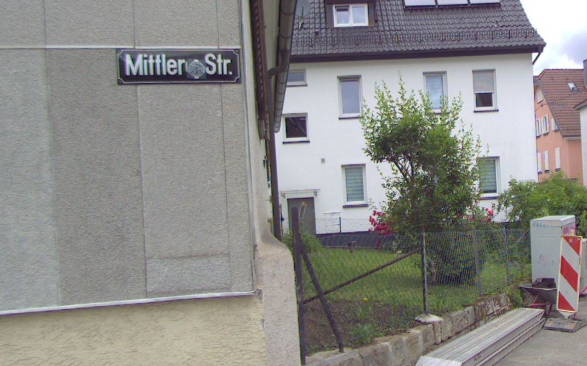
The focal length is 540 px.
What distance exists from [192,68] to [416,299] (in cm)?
414

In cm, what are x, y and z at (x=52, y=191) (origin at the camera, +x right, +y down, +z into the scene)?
(-118, 5, 290)

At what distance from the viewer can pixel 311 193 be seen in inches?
747

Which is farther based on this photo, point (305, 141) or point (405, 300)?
point (305, 141)

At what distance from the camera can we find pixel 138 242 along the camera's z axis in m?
2.88

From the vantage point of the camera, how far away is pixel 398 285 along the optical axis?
23.9 ft

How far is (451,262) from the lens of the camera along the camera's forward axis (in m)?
7.50

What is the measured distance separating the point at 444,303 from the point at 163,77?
414 cm

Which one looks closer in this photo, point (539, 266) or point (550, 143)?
point (539, 266)

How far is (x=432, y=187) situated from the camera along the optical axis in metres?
7.72

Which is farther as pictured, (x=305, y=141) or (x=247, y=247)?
(x=305, y=141)

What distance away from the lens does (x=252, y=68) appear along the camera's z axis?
4.31m

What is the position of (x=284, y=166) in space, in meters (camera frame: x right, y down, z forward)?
(-0.26, -0.53, 19.03)

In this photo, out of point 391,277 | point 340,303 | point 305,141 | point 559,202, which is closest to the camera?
point 340,303

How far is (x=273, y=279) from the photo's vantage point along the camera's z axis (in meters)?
3.16

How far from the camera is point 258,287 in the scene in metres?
2.99

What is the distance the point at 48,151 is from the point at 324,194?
16190mm

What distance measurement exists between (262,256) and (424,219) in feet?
15.2

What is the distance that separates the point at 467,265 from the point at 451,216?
0.78 meters

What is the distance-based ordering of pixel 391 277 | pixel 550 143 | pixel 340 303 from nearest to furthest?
1. pixel 340 303
2. pixel 391 277
3. pixel 550 143

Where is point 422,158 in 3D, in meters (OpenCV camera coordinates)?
(1.74, -0.32, 7.13)

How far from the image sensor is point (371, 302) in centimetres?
590

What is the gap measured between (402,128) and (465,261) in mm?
2126
